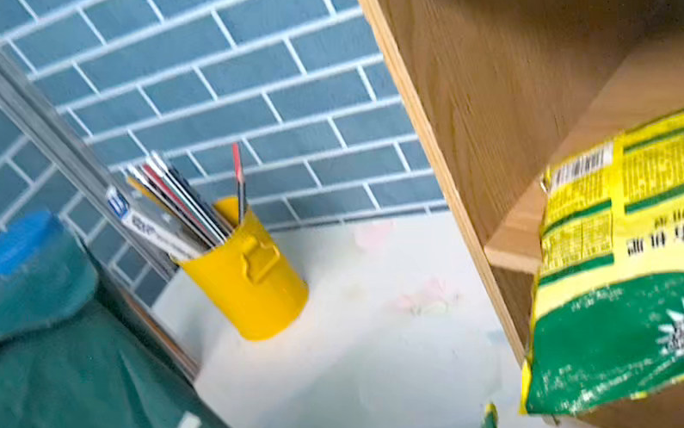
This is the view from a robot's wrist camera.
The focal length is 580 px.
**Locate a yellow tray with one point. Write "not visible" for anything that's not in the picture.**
not visible

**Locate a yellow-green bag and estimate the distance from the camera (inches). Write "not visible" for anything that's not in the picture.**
(x=655, y=263), 8.5 in

